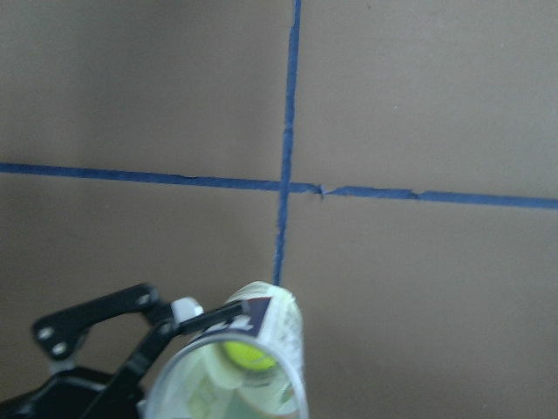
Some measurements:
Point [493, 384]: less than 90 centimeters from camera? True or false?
True.
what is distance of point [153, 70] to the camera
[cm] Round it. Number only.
41
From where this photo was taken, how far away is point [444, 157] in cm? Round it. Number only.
39
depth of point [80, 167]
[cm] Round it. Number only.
41
